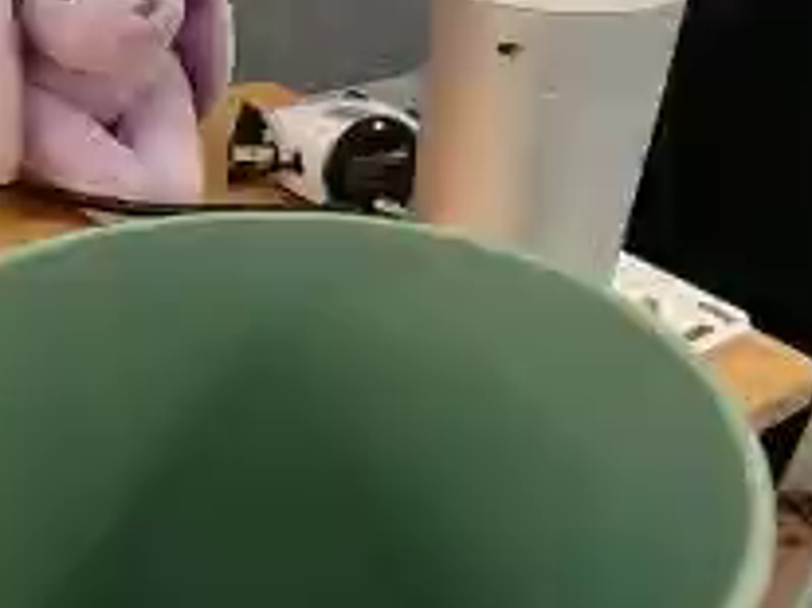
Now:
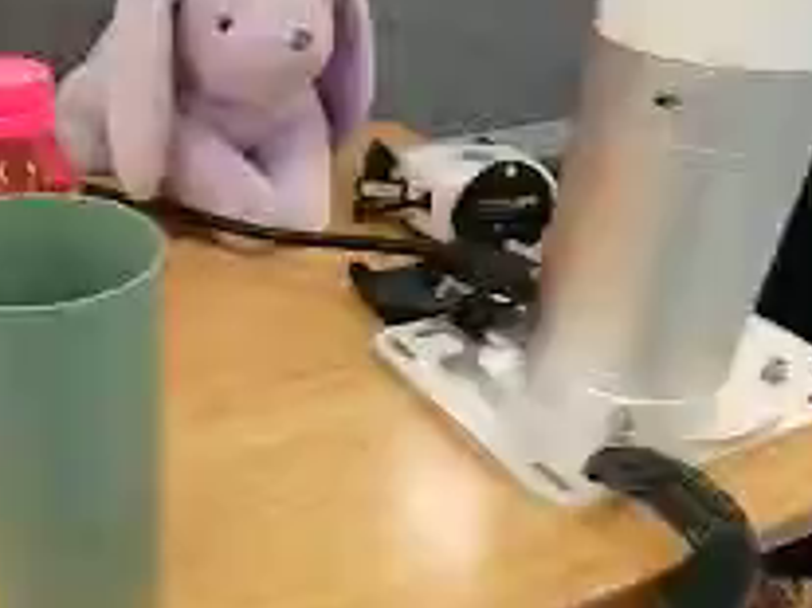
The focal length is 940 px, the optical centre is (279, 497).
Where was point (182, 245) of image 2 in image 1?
[48, 226]
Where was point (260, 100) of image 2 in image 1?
[114, 68]
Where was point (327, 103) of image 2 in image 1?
[188, 68]
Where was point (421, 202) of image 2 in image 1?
[292, 163]
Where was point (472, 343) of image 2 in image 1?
hidden
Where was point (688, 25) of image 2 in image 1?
out of view
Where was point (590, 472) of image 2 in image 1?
hidden
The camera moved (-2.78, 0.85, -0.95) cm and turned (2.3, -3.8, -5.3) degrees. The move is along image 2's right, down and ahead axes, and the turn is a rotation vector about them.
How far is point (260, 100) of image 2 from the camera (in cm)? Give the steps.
Match in image 1: (114, 68)
Lens distortion: small
Without the rotation = (114, 68) rotated by (-2.3, 3.8, 5.3) degrees = (217, 106)
Shift in x = 217 - 260 = -43 px
Pixels from centre = 217 - 279 = -62 px
Depth = (focal length * move right - pixels from centre * move ahead) / shift = (940 * (-2.78) - (-62) * (-0.95)) / (-43) = (-2613.2 - 58.9) / (-43) = -2672.1 / (-43) = 62.1 cm
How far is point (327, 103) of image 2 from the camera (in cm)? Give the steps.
Match in image 1: (188, 68)
Lens distortion: small
Without the rotation = (188, 68) rotated by (-2.3, 3.8, 5.3) degrees = (289, 110)
Shift in x = 289 - 327 = -38 px
Pixels from centre = 289 - 279 = 10 px
Depth = (focal length * move right - pixels from centre * move ahead) / shift = (940 * (-2.78) - 10 * (-0.95)) / (-38) = (-2613.2 - (-9.5)) / (-38) = -2603.7 / (-38) = 68.5 cm
